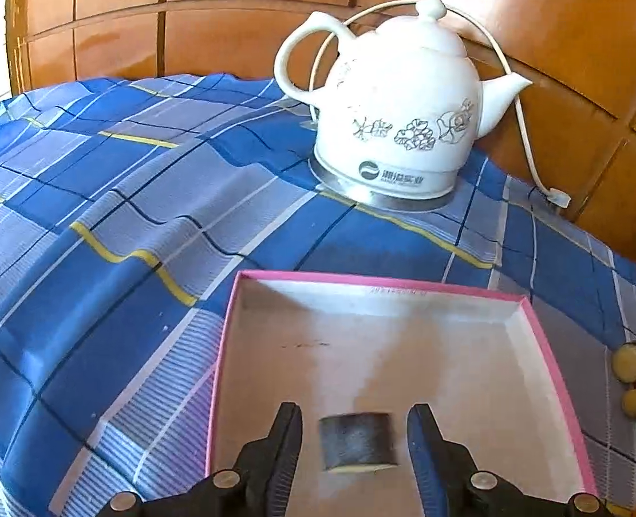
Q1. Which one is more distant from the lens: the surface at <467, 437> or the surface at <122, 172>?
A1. the surface at <122, 172>

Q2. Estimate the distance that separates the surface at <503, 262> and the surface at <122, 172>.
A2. approx. 14.9 inches

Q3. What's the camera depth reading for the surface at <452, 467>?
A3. approx. 2.7 inches

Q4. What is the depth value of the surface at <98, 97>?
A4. approx. 19.1 inches

